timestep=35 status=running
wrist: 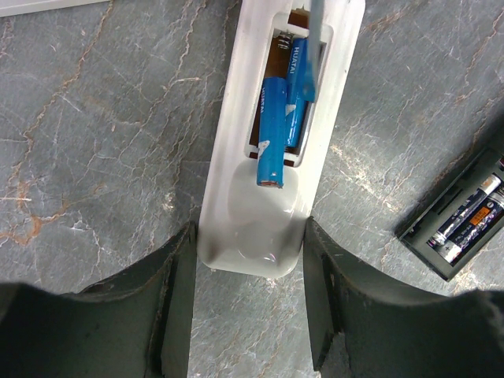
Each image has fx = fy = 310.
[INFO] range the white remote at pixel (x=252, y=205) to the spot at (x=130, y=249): 0.07 m
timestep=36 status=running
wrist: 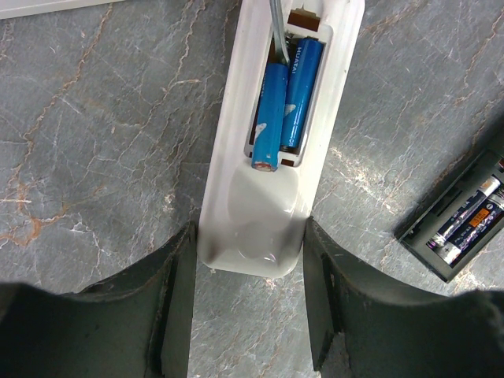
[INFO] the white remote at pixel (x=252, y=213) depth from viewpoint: 0.13 m
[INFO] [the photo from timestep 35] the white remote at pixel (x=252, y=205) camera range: 0.13 m
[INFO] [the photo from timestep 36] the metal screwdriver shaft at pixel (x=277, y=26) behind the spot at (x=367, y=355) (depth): 0.05 m
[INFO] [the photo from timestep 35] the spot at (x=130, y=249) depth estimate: 0.15 m
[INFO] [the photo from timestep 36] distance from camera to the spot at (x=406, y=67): 0.15 m
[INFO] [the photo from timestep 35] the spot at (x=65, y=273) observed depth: 0.15 m
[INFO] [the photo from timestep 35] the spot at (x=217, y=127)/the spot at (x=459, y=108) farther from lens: the spot at (x=459, y=108)
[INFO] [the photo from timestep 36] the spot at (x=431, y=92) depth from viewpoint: 0.15 m
